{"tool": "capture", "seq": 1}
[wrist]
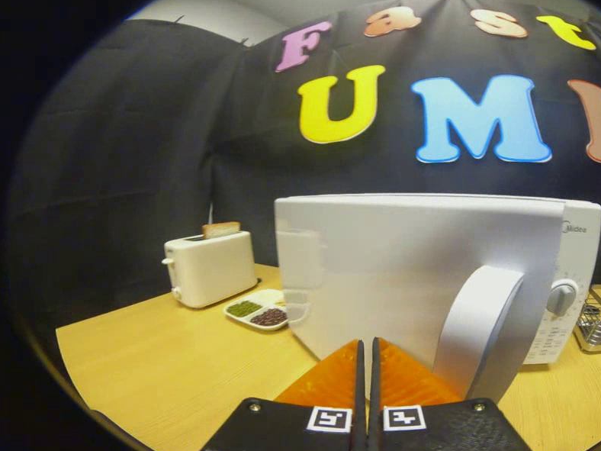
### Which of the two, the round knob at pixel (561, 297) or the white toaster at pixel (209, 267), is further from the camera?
The white toaster

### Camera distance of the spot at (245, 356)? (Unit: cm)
About 32.3 cm

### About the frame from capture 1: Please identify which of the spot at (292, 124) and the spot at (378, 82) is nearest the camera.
The spot at (378, 82)

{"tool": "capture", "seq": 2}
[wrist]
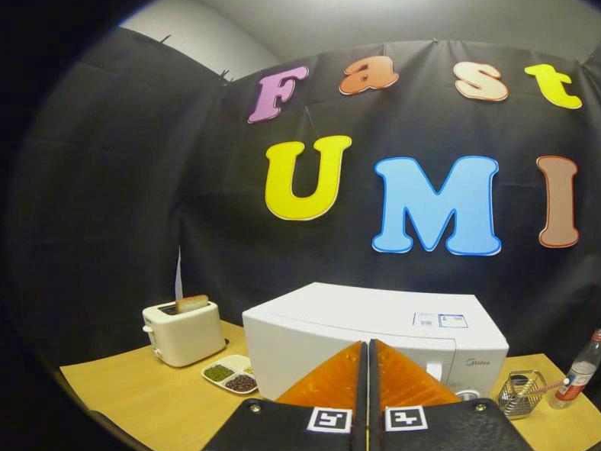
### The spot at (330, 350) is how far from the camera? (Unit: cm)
About 28.9 cm

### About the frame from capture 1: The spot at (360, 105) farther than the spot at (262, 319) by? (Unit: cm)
About 21.6 cm

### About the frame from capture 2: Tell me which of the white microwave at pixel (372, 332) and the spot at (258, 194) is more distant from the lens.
The spot at (258, 194)

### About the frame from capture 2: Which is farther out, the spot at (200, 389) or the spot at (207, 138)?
The spot at (207, 138)

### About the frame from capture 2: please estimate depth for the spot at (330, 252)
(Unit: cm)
About 71.1 cm

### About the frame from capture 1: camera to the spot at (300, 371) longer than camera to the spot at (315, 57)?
No

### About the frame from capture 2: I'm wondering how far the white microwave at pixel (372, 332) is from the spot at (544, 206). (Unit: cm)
About 59.1 cm

